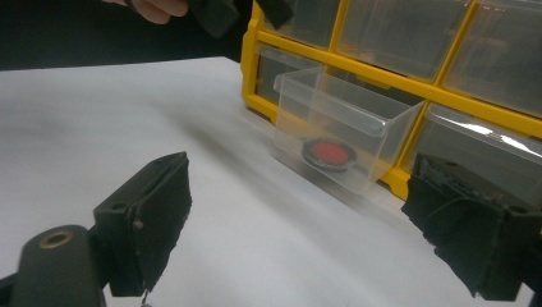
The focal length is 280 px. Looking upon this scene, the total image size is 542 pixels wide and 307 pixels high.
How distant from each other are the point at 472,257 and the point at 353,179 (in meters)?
0.195

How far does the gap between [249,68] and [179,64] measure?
26.2 centimetres

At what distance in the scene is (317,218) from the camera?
262mm

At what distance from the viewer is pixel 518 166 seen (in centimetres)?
23.3

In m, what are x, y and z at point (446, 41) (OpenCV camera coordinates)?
(0.157, -0.099, 0.246)

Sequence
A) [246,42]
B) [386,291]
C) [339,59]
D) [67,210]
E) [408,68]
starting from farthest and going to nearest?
1. [246,42]
2. [339,59]
3. [408,68]
4. [67,210]
5. [386,291]

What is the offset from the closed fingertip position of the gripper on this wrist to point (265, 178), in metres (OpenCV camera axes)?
(-0.015, 0.021, 0.189)

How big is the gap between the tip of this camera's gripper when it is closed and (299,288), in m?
0.125

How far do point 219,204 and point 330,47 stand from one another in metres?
0.216

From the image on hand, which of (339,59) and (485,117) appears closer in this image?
(485,117)

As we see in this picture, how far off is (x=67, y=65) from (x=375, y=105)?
0.527 meters

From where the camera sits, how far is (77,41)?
490 millimetres

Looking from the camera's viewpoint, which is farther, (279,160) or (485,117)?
(279,160)

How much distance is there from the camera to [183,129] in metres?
0.365

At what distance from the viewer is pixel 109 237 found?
0.063 meters

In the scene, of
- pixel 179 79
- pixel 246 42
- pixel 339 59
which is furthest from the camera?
pixel 179 79

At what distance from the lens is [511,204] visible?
0.211ft

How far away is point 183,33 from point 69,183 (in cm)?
46.5

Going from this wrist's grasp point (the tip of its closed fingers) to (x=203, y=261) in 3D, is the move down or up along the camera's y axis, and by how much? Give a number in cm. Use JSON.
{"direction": "down", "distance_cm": 7.4}

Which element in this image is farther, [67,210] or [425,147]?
[425,147]

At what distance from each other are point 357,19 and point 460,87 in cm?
12.5

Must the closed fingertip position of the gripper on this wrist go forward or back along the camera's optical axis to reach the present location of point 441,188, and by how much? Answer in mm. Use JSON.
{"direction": "back", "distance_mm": 32}

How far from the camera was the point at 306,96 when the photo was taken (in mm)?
254

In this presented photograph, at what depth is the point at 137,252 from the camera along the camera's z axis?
0.064 m

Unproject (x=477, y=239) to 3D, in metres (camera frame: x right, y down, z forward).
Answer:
(0.051, 0.022, 0.069)

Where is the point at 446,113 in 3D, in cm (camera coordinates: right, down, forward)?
(16.3, -3.7, 25.5)

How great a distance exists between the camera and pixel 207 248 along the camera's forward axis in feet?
0.707
